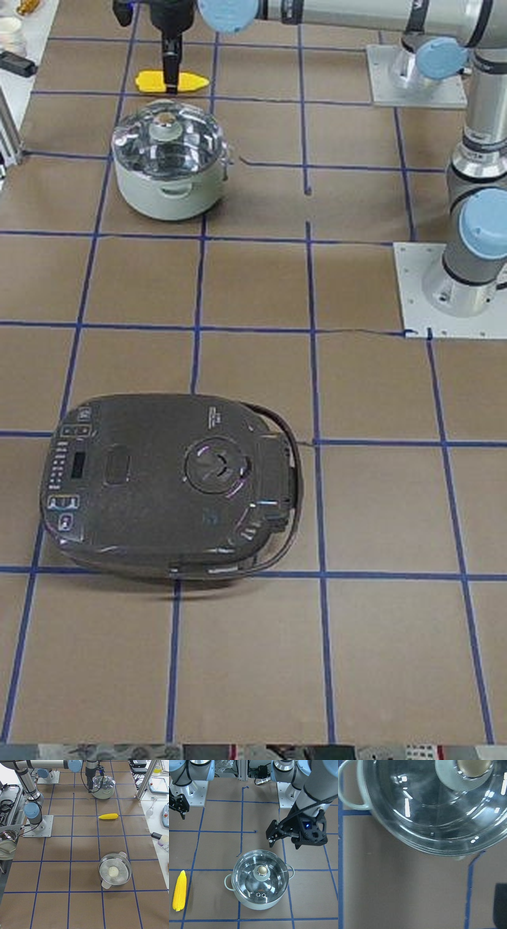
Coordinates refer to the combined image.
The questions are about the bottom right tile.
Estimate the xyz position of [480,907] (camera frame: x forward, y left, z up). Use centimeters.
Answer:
(59.0, -10.8, -12.0)

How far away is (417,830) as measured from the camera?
0.411 metres

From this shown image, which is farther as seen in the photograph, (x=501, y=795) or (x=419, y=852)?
(x=419, y=852)

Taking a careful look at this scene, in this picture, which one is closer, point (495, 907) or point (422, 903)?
point (495, 907)

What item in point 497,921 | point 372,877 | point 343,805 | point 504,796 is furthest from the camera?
point 372,877

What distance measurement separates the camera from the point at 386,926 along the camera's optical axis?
21.79 inches

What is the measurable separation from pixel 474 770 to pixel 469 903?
1.074 feet

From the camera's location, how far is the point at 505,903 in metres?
0.139

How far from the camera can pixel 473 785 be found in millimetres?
340

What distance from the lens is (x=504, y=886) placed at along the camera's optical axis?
0.145 m

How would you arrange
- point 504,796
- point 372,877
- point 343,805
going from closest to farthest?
point 504,796 → point 343,805 → point 372,877

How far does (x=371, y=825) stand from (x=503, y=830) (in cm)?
21.2

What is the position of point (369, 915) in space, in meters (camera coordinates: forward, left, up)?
(0.540, 0.098, -0.129)

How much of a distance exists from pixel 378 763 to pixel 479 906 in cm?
34.8

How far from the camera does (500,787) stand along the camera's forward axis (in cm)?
42.6

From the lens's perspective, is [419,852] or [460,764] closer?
[460,764]

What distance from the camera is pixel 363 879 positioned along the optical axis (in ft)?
1.708

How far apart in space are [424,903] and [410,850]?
0.104m

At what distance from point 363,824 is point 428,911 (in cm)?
20.6

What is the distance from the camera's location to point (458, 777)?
12.86 inches

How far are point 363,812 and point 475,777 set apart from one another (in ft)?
0.766

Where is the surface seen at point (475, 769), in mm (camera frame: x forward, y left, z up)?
(315, -55, 80)

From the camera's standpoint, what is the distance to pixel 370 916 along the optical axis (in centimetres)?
54.1
